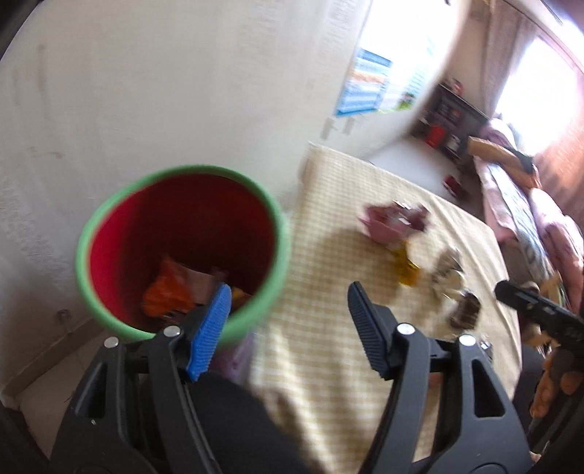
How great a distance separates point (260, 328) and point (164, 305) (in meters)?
0.210

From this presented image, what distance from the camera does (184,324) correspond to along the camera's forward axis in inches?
3.04

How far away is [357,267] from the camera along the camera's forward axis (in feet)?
0.901

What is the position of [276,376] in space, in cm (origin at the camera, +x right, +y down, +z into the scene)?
(-1.2, 12.8, 16.5)

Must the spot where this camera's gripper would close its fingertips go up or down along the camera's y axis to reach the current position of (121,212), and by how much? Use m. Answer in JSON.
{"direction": "up", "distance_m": 0.057}

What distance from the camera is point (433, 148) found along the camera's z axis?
2.083 m

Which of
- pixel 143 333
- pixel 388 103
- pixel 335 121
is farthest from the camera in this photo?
pixel 388 103

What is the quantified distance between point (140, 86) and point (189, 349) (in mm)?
365

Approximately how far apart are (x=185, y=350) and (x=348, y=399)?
187mm

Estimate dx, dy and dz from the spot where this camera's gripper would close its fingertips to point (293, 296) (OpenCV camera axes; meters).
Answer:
(0.003, 0.037, 0.102)

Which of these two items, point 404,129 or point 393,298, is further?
point 404,129

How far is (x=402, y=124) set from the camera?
4.979ft

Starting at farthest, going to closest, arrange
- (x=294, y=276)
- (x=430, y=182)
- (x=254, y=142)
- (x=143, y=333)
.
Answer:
(x=430, y=182) > (x=254, y=142) > (x=294, y=276) > (x=143, y=333)

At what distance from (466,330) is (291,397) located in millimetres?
282

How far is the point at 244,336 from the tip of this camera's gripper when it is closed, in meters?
0.092

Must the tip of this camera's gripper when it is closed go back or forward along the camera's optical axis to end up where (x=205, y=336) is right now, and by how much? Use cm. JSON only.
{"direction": "back", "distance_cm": 5.4}

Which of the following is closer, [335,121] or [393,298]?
[393,298]

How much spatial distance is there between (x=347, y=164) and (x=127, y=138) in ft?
1.344

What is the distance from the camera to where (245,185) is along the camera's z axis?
0.281 m

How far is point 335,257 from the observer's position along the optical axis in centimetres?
27.8

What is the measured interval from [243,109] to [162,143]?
190mm

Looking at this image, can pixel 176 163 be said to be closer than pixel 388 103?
Yes

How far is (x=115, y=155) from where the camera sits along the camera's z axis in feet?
0.908

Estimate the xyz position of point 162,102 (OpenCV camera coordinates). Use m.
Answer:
(-0.212, -0.210, 0.285)

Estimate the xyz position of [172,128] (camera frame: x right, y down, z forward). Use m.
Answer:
(-0.214, -0.183, 0.336)

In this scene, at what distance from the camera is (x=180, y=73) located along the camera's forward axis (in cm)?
26.9

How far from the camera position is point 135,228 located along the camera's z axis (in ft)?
0.891
